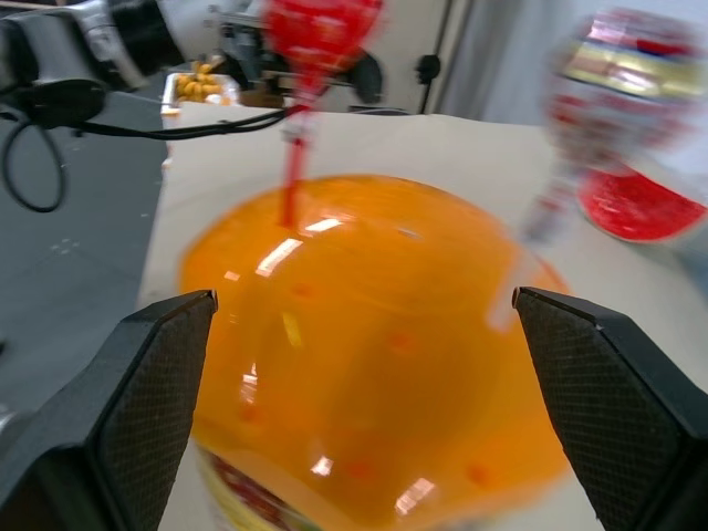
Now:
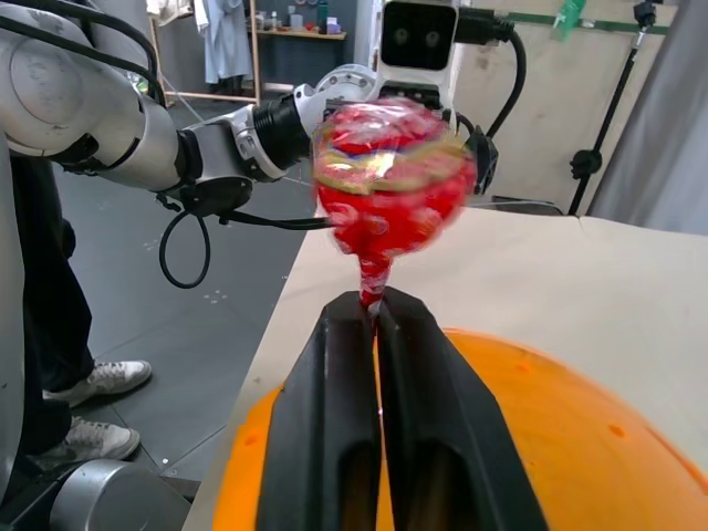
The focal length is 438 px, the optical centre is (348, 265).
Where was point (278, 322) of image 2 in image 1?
[162, 236]
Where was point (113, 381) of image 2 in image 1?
out of view
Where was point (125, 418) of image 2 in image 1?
out of view
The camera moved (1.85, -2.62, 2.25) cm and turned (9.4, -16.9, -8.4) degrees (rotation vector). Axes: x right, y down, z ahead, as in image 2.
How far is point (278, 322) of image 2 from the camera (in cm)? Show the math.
In image 1: (162, 236)
Lens distortion: small
With the camera's turn undone = (162, 236) rotated by (-9.4, 16.9, 8.4) degrees = (302, 292)
Disparity in y = 292 - 322 = -30 px
Pixels from centre = 292 - 265 = 27 px
Depth = (focal length · move down - pixels from centre · move ahead) / disparity = (438 · (-2.62) - 27 · 2.25) / (-30) = (-1147.56 - 60.75) / (-30) = -1208.31 / (-30) = 40.3 cm
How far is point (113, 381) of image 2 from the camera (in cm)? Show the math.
In image 1: out of view, so can't triangulate
Estimated depth ≈ 101.8 cm
